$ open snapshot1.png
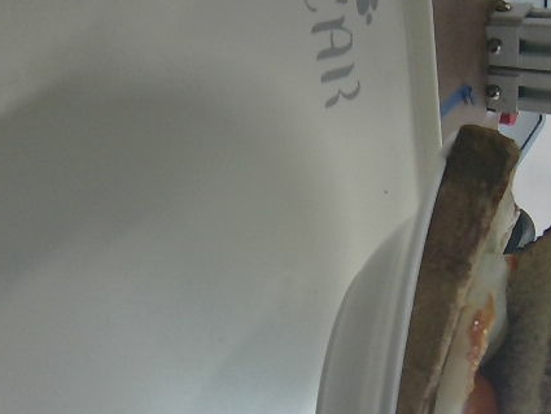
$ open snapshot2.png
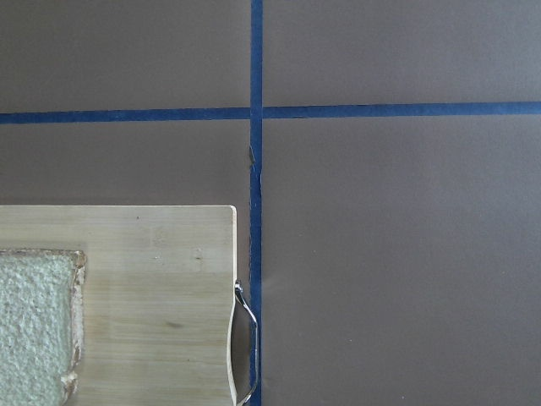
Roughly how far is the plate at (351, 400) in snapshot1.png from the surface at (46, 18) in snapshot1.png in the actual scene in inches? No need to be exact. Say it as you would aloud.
five inches

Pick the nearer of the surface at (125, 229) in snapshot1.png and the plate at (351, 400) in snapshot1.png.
the plate at (351, 400) in snapshot1.png

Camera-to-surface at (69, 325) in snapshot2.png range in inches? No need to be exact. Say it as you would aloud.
thirteen inches

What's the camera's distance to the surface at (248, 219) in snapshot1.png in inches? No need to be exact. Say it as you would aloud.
nine inches

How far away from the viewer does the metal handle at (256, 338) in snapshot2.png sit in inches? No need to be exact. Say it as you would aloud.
thirteen inches

